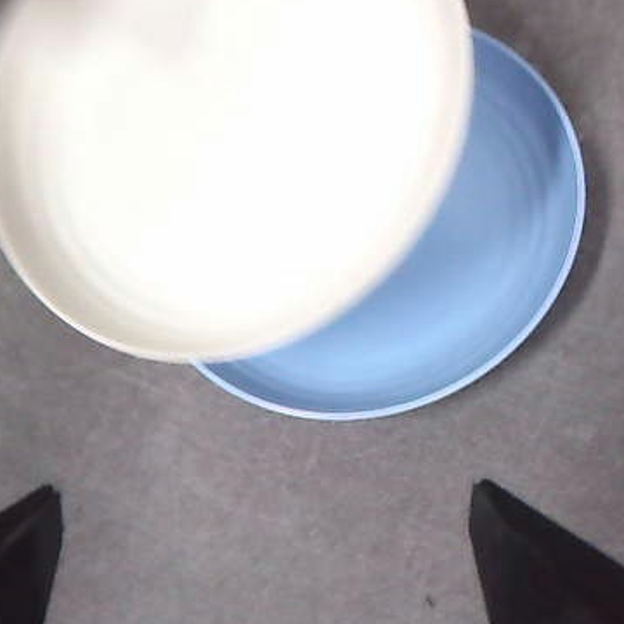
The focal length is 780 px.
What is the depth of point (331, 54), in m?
0.29
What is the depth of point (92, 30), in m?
0.32
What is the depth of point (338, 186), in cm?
28.9
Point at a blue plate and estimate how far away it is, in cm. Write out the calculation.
Pixel: (477, 285)
Edge pixels: (309, 416), (563, 109)
Apparent size = √((563 − 309)² + (416 − 109)²) = 398 px
Real size ≈ 17.1 cm
Distance from the camera = focal length × real size / apparent size = 780 × 17.1 / 398 = 33.5 cm
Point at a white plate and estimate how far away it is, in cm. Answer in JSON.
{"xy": [222, 125], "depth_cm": 30.5}
